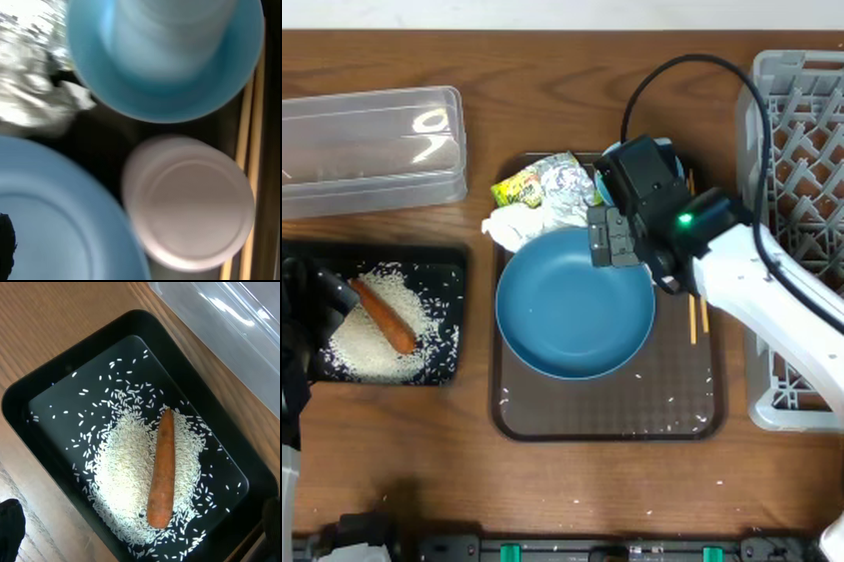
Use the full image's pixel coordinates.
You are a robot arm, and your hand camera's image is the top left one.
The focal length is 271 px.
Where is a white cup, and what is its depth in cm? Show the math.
Position in the image: (187, 198)
Edges: (131, 224), (246, 177)
Apparent span = √((246 - 131)² + (224 - 177)²) = 124 px
Real span ≈ 5.7 cm
Depth = focal length × real span / apparent span = 271 × 5.7 / 124 = 12.5 cm
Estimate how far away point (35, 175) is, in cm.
18.5
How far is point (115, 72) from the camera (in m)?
0.175
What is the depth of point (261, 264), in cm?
19.9
